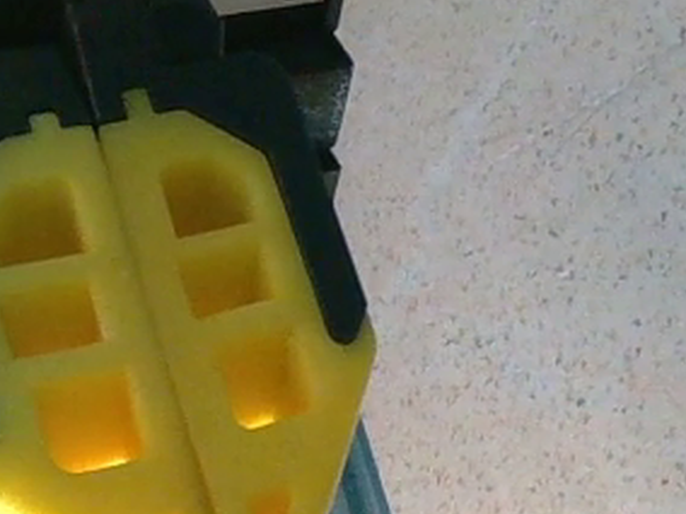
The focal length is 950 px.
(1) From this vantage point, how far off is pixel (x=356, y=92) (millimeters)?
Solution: 562
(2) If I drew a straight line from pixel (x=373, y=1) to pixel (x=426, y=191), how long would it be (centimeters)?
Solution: 16.6
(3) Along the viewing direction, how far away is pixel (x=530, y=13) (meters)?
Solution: 0.416
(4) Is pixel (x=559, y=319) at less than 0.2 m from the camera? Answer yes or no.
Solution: No
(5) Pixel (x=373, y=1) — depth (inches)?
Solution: 22.5
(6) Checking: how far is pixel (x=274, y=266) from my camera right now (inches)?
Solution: 4.3
